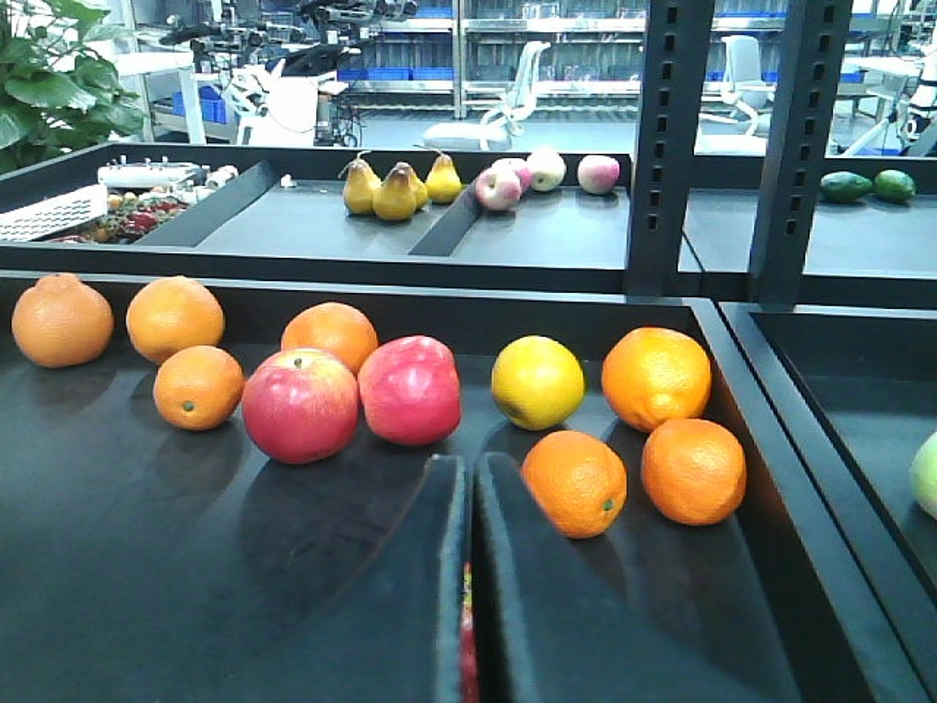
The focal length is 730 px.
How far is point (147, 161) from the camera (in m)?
1.451
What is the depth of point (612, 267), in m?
0.856
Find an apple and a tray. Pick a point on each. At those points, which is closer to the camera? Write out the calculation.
Apple: at (300, 394), depth: about 56.9 cm
Tray: at (854, 396), depth: about 71.6 cm
Depths: 56.9 < 71.6
Answer: apple
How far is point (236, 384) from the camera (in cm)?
65.2
